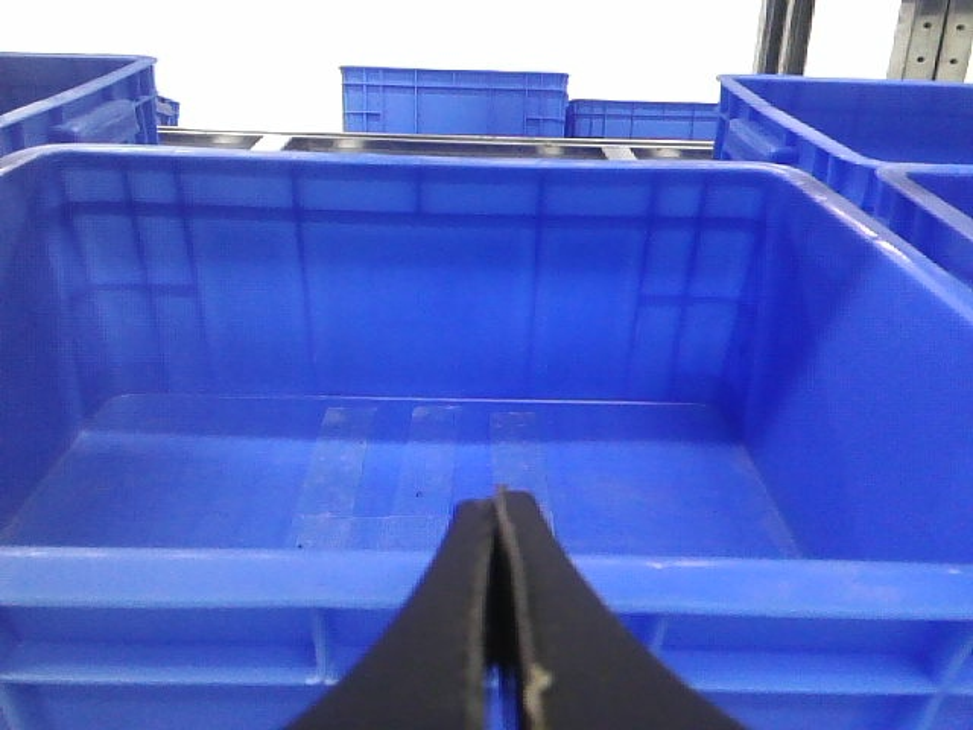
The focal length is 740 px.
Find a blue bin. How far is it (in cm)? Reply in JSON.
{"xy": [386, 99], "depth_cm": 104.1}
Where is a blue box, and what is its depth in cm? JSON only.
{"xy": [63, 114], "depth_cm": 49.1}
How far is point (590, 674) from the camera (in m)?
0.07
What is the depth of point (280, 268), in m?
0.42
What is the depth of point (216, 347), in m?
0.45
